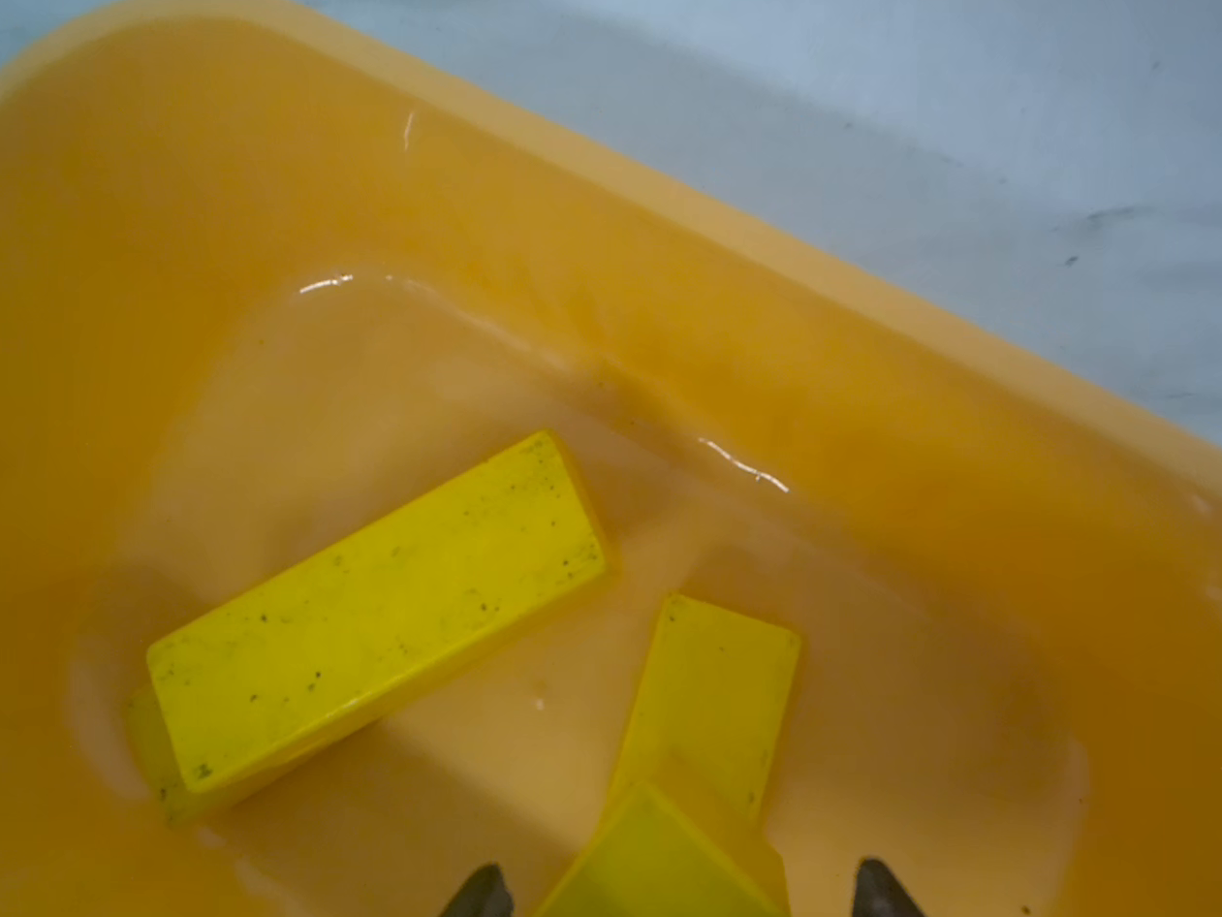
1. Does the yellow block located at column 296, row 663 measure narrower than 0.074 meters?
Yep
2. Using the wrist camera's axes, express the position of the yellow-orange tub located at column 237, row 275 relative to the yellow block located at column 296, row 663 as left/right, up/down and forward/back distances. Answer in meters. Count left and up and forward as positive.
(0.030, 0.080, 0.028)
